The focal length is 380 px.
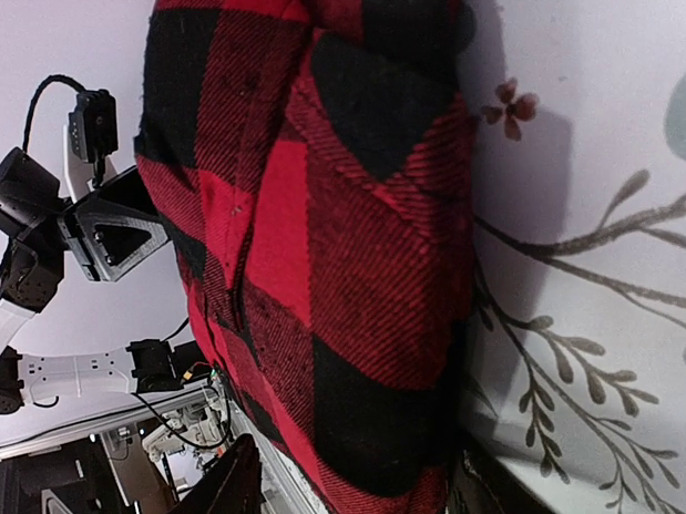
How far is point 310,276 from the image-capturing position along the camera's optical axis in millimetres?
69

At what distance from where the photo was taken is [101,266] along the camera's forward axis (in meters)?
0.256

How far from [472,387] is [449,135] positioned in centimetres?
6.4

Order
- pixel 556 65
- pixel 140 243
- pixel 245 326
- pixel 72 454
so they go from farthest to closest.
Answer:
pixel 72 454 > pixel 140 243 > pixel 245 326 > pixel 556 65

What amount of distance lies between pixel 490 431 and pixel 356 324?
0.165ft

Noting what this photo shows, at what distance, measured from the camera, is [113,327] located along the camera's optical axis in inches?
28.16

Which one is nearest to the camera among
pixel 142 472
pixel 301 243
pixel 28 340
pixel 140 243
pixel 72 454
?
pixel 301 243

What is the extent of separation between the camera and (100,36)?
0.513 metres

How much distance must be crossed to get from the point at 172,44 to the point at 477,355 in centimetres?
10.2

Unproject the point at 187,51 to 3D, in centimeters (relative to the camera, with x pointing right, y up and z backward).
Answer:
(-3.5, 4.7, -7.2)

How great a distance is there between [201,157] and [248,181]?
0.055 feet

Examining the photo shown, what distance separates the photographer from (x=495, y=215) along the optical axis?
0.221 feet

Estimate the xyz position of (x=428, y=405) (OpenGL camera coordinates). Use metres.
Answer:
(0.015, -0.027, -0.064)

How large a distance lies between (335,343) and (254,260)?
0.033m

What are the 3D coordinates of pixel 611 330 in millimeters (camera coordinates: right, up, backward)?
(44, -12, -50)

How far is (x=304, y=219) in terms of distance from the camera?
6.7cm

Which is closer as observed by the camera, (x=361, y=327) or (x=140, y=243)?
(x=361, y=327)

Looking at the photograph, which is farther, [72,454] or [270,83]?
[72,454]

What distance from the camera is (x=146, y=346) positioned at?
55.5 cm

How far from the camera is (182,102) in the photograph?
0.080 metres

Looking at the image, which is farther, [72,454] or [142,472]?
[142,472]

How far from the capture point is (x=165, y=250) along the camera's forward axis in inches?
28.80

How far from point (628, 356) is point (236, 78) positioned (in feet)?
0.292
